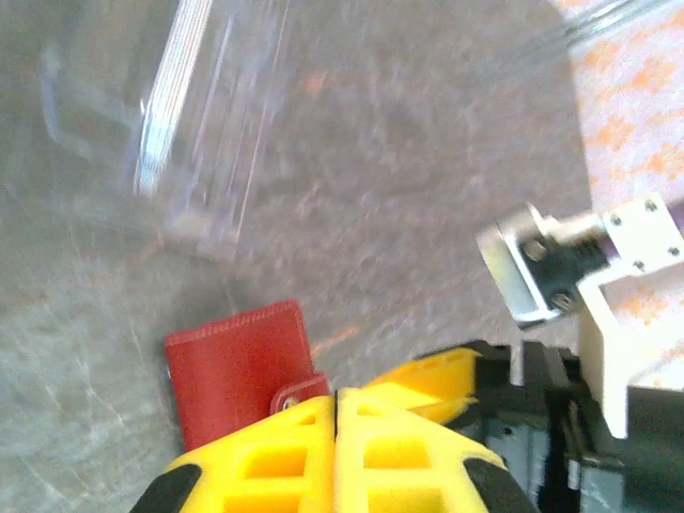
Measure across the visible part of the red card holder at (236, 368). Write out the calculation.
True size ≈ 7.6 cm
Opposite edges: (175, 394), (308, 346)
Apparent size = √((308 − 175)² + (394 − 346)²) = 141 px
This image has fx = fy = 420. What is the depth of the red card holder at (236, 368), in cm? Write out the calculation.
Depth = focal length × true size / apparent size = 420 × 7.6 / 141 = 22.6 cm
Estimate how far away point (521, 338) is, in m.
0.432
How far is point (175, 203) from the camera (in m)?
0.210
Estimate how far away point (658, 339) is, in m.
0.614
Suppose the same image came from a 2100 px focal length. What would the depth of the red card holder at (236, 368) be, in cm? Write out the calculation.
Depth = focal length × true size / apparent size = 2100 × 7.6 / 141 = 113.2 cm
